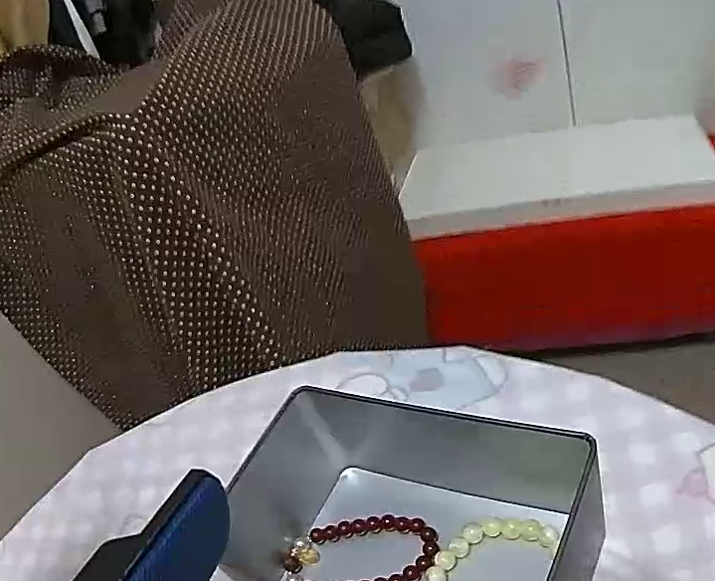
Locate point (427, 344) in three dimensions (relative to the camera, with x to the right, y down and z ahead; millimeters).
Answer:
(130, 102, 1148)

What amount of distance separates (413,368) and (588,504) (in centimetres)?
17.7

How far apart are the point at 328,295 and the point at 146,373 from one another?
1.018ft

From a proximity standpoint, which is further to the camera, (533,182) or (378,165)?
(533,182)

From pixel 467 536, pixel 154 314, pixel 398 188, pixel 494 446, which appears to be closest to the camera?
pixel 494 446

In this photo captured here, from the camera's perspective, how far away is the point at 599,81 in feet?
3.842

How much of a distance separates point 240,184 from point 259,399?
39.6 cm

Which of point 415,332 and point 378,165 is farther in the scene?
point 415,332

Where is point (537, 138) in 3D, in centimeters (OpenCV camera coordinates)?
(37.8, -32.8, 125.0)

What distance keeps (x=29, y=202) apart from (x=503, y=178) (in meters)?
0.841

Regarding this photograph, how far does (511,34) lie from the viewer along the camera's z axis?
1163 millimetres

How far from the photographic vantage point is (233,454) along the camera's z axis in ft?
1.198

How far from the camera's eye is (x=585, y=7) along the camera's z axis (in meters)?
1.081

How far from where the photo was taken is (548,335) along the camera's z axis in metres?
1.177

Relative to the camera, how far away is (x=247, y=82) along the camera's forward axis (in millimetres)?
754

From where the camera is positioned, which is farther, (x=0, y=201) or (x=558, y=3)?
(x=558, y=3)

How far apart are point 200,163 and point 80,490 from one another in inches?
15.94

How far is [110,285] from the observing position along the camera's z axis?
2.542 feet

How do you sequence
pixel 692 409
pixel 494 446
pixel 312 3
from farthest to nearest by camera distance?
1. pixel 692 409
2. pixel 312 3
3. pixel 494 446

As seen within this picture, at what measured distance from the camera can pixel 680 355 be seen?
112.7cm

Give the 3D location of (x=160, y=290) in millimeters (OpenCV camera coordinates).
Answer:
(-234, -1, 703)

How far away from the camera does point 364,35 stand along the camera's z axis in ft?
3.421

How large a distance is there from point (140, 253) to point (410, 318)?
546 mm
